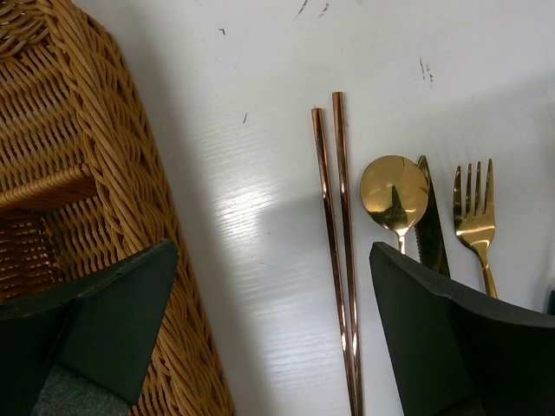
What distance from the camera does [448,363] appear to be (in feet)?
0.26

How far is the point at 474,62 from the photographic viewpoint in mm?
203

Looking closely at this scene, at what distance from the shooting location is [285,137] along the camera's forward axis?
223 mm

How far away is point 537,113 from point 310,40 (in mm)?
143

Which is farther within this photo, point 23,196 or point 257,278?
point 257,278

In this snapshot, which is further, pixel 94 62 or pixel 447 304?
pixel 94 62

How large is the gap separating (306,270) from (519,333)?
175 millimetres

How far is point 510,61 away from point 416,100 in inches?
2.25

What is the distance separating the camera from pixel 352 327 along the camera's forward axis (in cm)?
22.4

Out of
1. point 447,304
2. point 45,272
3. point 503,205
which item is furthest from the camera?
point 45,272

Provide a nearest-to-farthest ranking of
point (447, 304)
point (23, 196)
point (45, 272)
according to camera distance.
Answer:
point (447, 304), point (23, 196), point (45, 272)

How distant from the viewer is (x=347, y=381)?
0.742ft

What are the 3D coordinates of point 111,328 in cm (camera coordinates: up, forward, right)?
(-3.5, 9.5, -4.9)

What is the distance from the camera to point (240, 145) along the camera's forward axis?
0.23m

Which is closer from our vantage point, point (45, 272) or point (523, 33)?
point (523, 33)

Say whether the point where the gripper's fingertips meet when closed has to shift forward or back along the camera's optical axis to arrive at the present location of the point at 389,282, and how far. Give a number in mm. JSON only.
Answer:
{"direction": "back", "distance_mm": 26}

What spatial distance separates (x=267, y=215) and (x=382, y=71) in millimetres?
117

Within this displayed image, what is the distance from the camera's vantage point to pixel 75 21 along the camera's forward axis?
17.8 cm

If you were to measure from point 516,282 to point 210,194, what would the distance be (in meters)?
0.20

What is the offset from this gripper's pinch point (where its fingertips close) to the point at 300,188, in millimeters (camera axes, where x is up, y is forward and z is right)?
(30, 74, 16)

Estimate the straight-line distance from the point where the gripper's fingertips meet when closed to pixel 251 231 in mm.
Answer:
82

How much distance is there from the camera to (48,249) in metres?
0.24

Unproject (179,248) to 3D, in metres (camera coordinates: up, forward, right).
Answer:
(-0.028, 0.225, -0.070)

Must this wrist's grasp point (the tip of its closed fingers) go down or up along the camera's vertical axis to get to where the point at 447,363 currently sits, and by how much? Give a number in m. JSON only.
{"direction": "down", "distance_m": 0.018}

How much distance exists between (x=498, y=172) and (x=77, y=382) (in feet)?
0.74

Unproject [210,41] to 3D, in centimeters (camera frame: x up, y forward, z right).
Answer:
(11.0, 22.6, -5.0)

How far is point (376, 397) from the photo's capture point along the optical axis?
22.5cm
